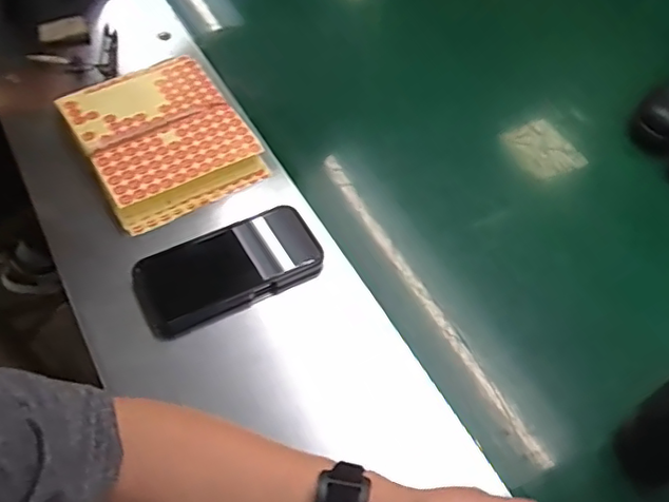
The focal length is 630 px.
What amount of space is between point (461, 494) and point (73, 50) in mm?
650

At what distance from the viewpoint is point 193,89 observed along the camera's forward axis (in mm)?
685

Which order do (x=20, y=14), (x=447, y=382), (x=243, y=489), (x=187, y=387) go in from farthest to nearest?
1. (x=20, y=14)
2. (x=447, y=382)
3. (x=187, y=387)
4. (x=243, y=489)

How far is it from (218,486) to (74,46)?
1.846 feet

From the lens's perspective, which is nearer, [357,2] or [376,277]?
[376,277]

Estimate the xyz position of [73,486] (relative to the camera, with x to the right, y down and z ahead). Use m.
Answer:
(-0.151, 0.136, 0.361)

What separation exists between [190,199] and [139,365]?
0.616 ft

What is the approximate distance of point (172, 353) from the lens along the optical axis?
51.9cm

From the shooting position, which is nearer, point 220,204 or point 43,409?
point 43,409

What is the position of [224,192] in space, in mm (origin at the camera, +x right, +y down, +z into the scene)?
(-112, -60, 638)

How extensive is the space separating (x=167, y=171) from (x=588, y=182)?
1.557 feet

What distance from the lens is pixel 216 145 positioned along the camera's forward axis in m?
0.65

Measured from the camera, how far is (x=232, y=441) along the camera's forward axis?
43.7cm

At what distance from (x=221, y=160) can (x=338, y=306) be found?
0.20 meters

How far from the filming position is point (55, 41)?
743 mm

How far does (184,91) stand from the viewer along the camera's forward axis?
683 mm

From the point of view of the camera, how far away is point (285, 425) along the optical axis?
0.55m

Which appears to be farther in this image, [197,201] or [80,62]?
[80,62]

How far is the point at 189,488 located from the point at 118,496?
0.04 m

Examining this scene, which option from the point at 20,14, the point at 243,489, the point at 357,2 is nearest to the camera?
the point at 243,489

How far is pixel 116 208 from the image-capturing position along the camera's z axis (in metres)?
0.60

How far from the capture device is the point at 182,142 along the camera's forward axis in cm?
64.6

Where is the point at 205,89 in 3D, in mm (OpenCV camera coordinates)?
(-142, -178, 688)
